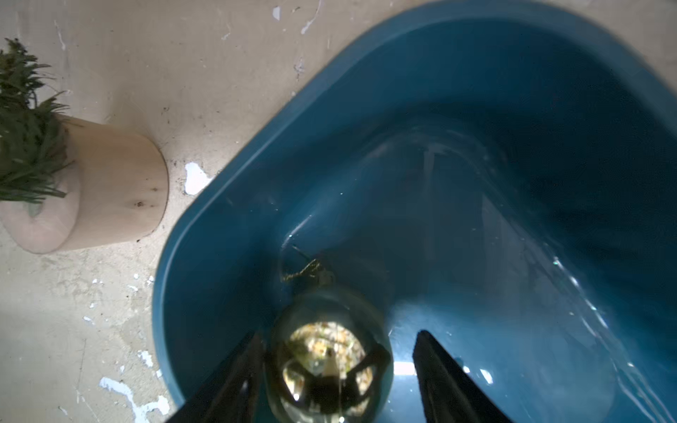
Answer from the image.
<question>Estimate the true distance between the tray @ [256, 176] and the gold ball @ [328, 363]. Roughly is fine.</question>
<answer>about 67 mm</answer>
<question>The tray @ [256, 176] — depth? Roughly is fine.</question>
<answer>about 86 mm</answer>
<question>At what distance from the camera does the point at [415, 359] appear? Roughly is fine.</question>
<answer>about 97 mm</answer>
<question>I'm wondering how far the point at [560, 341] is from the point at [343, 269]. Roughly is fine.</question>
<answer>about 106 mm</answer>
<question>What's the distance from my viewpoint to the gold ball @ [328, 363]? Roughly is fine.</question>
<answer>about 84 mm</answer>
<question>What's the spatial distance between the point at [614, 215] and the point at [145, 156]? Roughly is fine.</question>
<answer>about 233 mm</answer>
<question>Check whether the point at [560, 341] lies at a greater depth than the point at [614, 215].</question>
<answer>yes</answer>
